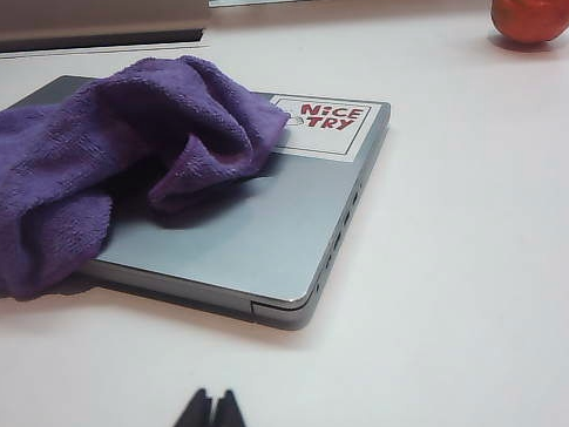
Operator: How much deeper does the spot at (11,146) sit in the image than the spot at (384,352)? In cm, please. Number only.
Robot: 13.4
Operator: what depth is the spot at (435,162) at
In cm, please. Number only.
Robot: 38.8
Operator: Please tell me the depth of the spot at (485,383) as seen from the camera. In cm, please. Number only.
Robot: 24.0
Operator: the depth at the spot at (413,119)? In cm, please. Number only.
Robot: 44.2
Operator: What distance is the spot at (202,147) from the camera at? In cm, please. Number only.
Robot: 31.3
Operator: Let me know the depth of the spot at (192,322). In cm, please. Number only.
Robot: 27.8
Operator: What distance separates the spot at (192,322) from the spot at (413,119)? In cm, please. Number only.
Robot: 26.2
